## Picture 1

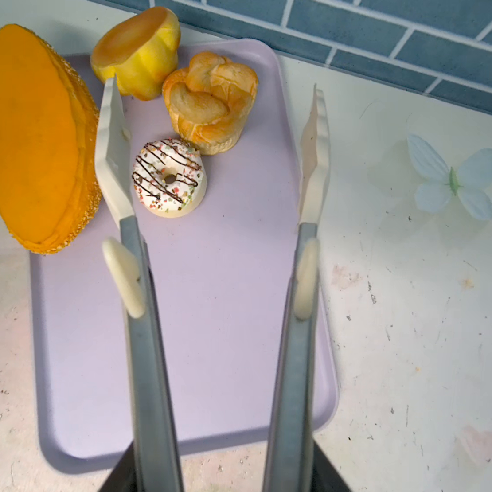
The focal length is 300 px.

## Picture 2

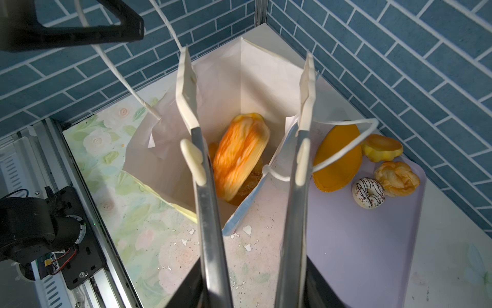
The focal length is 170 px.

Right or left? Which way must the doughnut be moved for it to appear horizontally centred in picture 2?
Left.
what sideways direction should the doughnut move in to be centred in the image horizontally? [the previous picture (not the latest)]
Right.
